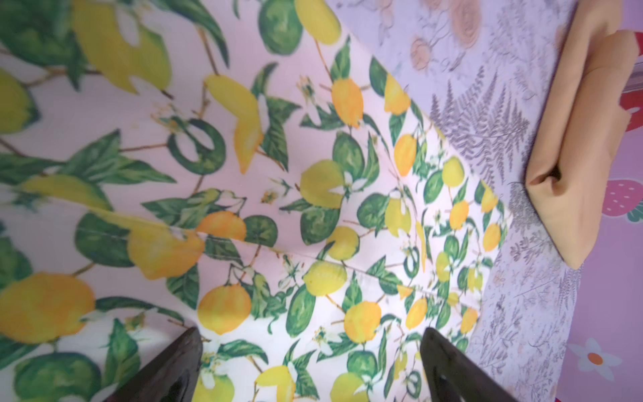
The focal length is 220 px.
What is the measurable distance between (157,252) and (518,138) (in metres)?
0.291

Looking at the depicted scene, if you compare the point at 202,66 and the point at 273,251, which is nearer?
the point at 202,66

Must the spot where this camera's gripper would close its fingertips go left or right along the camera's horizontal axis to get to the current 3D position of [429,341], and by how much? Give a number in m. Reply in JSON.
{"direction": "right", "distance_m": 0.045}

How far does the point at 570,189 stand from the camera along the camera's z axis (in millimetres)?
207

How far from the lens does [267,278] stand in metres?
0.106

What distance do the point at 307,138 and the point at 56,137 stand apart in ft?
0.279

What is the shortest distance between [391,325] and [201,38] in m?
0.178

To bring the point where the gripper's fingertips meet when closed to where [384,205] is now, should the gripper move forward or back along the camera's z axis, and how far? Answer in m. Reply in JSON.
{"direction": "forward", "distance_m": 0.040}

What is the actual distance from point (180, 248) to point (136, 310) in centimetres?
2.5

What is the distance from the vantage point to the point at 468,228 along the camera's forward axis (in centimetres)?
18.7

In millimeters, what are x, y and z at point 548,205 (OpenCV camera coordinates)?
(230, -2, 220)

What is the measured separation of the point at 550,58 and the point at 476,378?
0.991 ft

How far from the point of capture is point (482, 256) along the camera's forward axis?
0.673ft

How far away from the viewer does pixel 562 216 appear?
0.230 m

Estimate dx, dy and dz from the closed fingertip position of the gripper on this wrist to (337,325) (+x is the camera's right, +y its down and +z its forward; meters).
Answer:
(0.014, 0.013, 0.035)

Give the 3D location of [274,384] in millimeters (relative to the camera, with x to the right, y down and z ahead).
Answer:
(-20, 85, 115)

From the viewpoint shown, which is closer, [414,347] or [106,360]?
[106,360]

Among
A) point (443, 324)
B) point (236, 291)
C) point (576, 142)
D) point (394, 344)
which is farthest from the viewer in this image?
point (576, 142)

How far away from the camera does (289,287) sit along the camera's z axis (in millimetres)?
112

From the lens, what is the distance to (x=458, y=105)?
6.32 inches

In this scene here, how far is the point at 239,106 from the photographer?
0.091m

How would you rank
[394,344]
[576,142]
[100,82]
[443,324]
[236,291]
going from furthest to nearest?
[576,142], [443,324], [394,344], [236,291], [100,82]

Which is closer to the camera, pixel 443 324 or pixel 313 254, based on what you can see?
pixel 313 254

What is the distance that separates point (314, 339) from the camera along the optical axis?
12.4 cm

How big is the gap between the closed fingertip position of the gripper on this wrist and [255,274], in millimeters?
36

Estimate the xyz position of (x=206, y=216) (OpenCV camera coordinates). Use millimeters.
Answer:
(-43, 3, 91)

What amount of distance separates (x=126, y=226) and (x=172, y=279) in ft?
0.080
